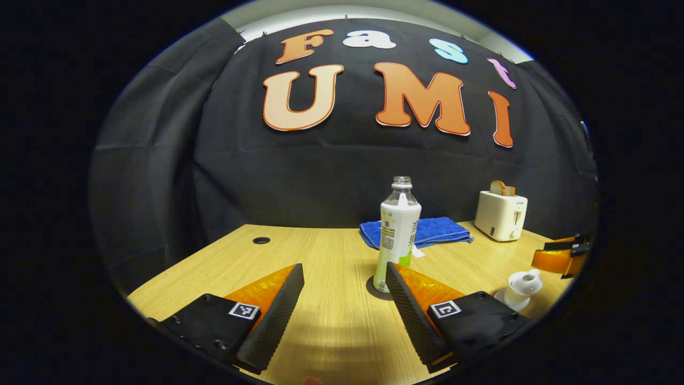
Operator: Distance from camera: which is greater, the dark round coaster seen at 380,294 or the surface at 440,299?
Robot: dark round coaster seen at 380,294
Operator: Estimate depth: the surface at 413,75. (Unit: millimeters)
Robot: 478
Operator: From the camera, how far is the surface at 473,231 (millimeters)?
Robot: 518
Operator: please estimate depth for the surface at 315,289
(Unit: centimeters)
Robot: 26.6
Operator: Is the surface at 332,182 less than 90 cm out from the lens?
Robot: yes
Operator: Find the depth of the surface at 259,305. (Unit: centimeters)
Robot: 7.4
